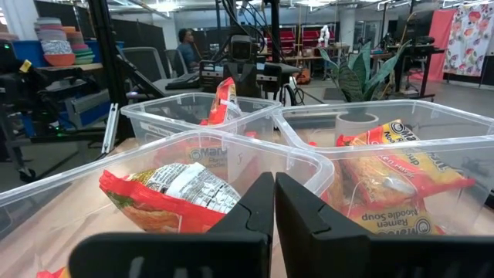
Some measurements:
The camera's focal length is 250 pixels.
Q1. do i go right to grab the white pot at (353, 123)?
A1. Yes

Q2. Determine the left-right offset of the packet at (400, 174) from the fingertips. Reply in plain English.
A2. Measured sideways from the fingers, the position of the packet at (400, 174) is 15.2 centimeters to the right.

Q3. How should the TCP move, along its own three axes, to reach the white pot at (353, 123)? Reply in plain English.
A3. The hand-frame displacement from the fingertips to the white pot at (353, 123) is 17.0 centimeters to the right, 6.7 centimeters down and 32.0 centimeters forward.

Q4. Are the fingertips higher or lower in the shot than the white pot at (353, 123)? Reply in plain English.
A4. The fingertips are lower in the shot.

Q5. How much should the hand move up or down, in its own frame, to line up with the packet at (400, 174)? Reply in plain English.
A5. For the arm to point straight at the packet at (400, 174), its up/down shift in the tool frame is 7.3 centimeters down.

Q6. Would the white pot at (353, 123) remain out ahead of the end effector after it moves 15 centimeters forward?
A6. Yes

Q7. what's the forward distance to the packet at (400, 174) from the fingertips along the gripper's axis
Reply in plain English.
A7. The packet at (400, 174) lies ahead of the gripper tips, along the gripper axis, by 14.3 centimeters.

